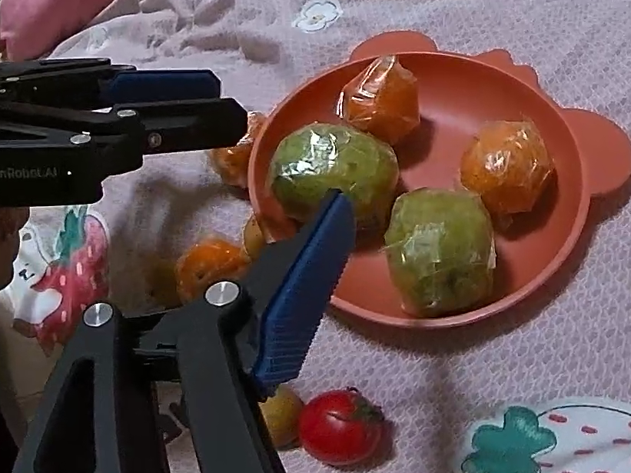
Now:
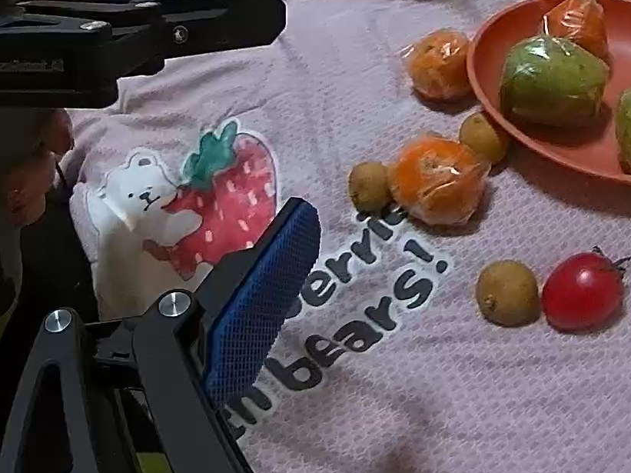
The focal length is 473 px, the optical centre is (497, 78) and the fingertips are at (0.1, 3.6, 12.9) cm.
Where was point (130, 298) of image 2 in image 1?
[8, 373]
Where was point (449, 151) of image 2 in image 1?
[216, 261]
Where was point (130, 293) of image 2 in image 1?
[8, 368]
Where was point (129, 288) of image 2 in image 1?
[7, 363]
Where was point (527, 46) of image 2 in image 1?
[298, 138]
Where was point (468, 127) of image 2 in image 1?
[249, 229]
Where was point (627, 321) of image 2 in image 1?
[394, 465]
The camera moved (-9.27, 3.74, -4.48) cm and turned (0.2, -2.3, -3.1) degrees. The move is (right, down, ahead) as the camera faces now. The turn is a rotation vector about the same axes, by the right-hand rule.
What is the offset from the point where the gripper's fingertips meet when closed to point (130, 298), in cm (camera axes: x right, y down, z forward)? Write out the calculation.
Same point in image 1: (8, 373)
Lens distortion: too large to triangulate
Depth by eye ≈ 15.8 cm
Right of the camera ≈ -17.9 cm
Down from the camera ≈ 10.7 cm
From the fingertips = (right, down, depth) − fingertips = (-17.9, 10.7, 15.8) − (0.1, 3.6, 12.9) = (-18.0, 7.1, 2.9) cm
Between the fingers? no
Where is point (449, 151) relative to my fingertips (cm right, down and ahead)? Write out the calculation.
Same point in image 1: (216, 261)
Lens distortion: too large to triangulate
Depth by eye ≈ 21.0 cm
Right of the camera = (x − centre x) × depth / focal length = (449 − 497) × 21.0 / 473 = -2.1 cm
Down from the camera = (y − centre y) × depth / focal length = (151 − 78) × 21.0 / 473 = 3.2 cm
From the fingertips = (right, down, depth) − fingertips = (-2.1, 3.2, 21.0) − (0.1, 3.6, 12.9) = (-2.2, -0.4, 8.1) cm
Between the fingers? no
